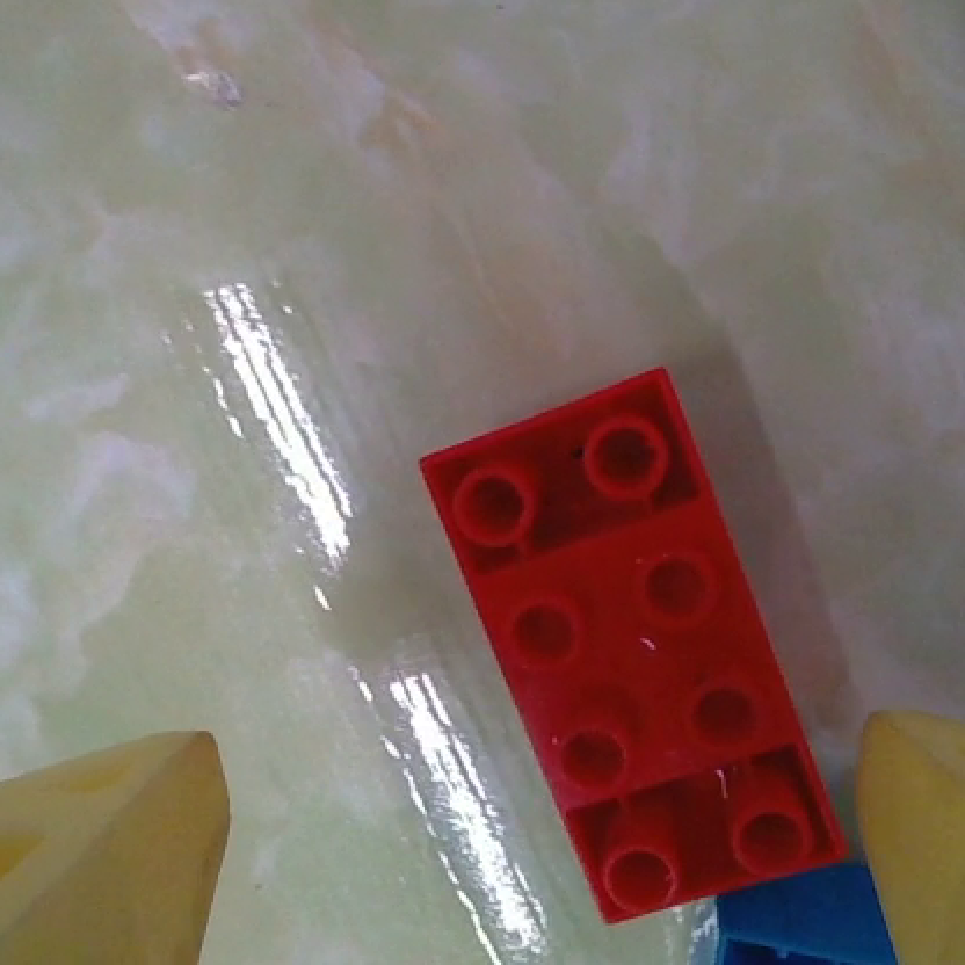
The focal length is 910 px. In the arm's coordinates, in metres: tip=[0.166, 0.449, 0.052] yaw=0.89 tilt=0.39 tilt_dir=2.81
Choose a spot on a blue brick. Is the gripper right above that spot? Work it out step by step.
Blue brick: pixel (806, 919)
Spot straight below the gripper: (556, 700)
Error right in the image ≈ 0.031 m
Error up in the image ≈ -0.030 m
Image right, in the arm's axes = (cos(yaw), sin(yaw)) = (cos(0.89), sin(0.89)) = (0.629, 0.777)
Image up, in the arm's axes = (-sin(yaw), cos(yaw)) = (-0.777, 0.629)
Move = error right · image right + error up · image up = 0.031 · (0.629, 0.777) + (-0.030) · (-0.777, 0.629) = (0.043, 0.005) m
New position = tip + move = (0.166, 0.449) + (0.043, 0.005) = (0.209, 0.454) m
Distance to move = √(0.043² + 0.005²) = 0.043 m
Lined up (within 0.02 m)? 0.043 ≥ 0.02, so no
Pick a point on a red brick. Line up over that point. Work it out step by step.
Red brick: pixel (636, 641)
Spot straight below the gripper: (556, 700)
Error right in the image ≈ 0.010 m
Error up in the image ≈ 0.008 m
Image right, in the arm's axes = (cos(yaw), sin(yaw)) = (cos(0.89), sin(0.89)) = (0.629, 0.777)
Image up, in the arm's axes = (-sin(yaw), cos(yaw)) = (-0.777, 0.629)
Move = error right · image right + error up · image up = 0.010 · (0.629, 0.777) + 0.008 · (-0.777, 0.629) = (0.000, 0.013) m
New position = tip + move = (0.166, 0.449) + (0.000, 0.013) = (0.166, 0.462) m
Distance to move = √(0.000² + 0.013²) = 0.013 m
Lined up to begin with (within 0.02 m)? 0.013 < 0.02, so yes
